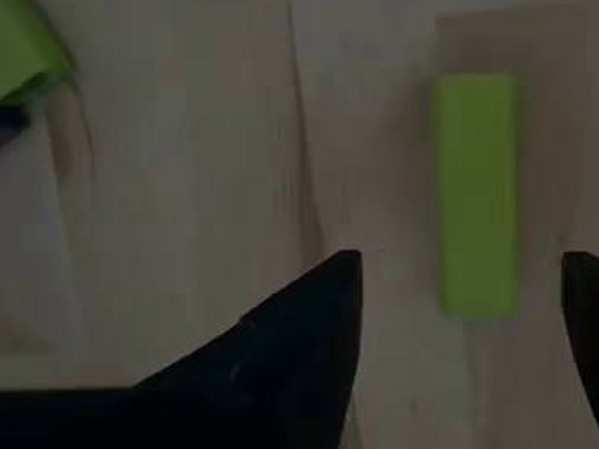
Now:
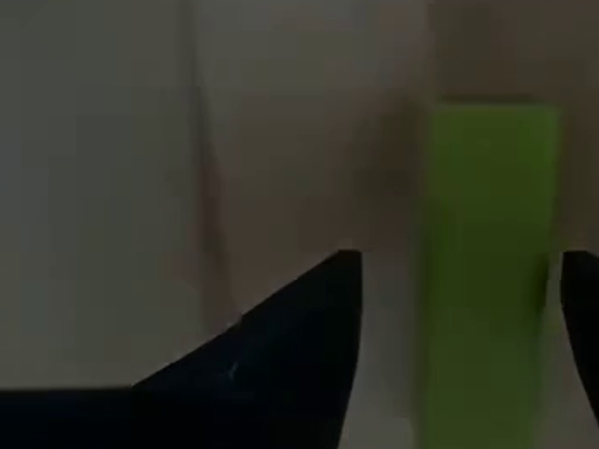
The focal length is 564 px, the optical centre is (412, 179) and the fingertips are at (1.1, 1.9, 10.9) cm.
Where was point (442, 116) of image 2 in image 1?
[444, 86]
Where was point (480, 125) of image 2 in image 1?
[466, 92]
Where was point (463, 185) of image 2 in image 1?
[457, 132]
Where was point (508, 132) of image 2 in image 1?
[482, 95]
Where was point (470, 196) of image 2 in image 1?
[462, 139]
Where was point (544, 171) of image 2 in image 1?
[505, 120]
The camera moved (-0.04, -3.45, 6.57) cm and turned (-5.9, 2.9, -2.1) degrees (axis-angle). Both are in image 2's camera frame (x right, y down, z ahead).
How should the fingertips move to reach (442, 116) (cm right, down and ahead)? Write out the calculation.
Same point in image 1: (444, 86)
Lens distortion: small
Without the rotation = (444, 86) rotated by (5.9, -2.9, 2.1) degrees = (420, 26)
Parallax in y = 26 - 116 = -90 px
Pixels from centre = 26 - 179 = -153 px
Depth = (focal length * move down - pixels from centre * move ahead) / parallax = (564 * (-3.45) - (-153) * 6.57) / (-90) = (-1945.8 - (-1005.21)) / (-90) = -940.59 / (-90) = 10.5 cm
Right of the camera = (x - centre x) * depth / focal length = (442 - 412) * 10.5 / 564 = 0.6 cm
Down from the camera = (y - centre y) * depth / focal length = (116 - 179) * 10.5 / 564 = -1.2 cm
From the fingertips = (right, down, depth) - fingertips = (0.6, -1.2, 10.5) - (1.1, 1.9, 10.9) = (-0.5, -3.1, -0.4) cm
Would the fingertips close on that exact spot? no
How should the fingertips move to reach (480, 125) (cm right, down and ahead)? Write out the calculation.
Same point in image 1: (466, 92)
Lens distortion: small
Without the rotation = (466, 92) rotated by (5.9, -2.9, 2.1) degrees = (442, 33)
Parallax in y = 33 - 125 = -92 px
Pixels from centre = 33 - 179 = -146 px
Depth = (focal length * move down - pixels from centre * move ahead) / parallax = (564 * (-3.45) - (-146) * 6.57) / (-92) = (-1945.8 - (-959.22)) / (-92) = -986.58 / (-92) = 10.7 cm
Right of the camera = (x - centre x) * depth / focal length = (480 - 412) * 10.7 / 564 = 1.3 cm
Down from the camera = (y - centre y) * depth / focal length = (125 - 179) * 10.7 / 564 = -1.0 cm
From the fingertips = (right, down, depth) - fingertips = (1.3, -1.0, 10.7) - (1.1, 1.9, 10.9) = (0.2, -2.9, -0.2) cm
Would the fingertips close on that exact spot? no
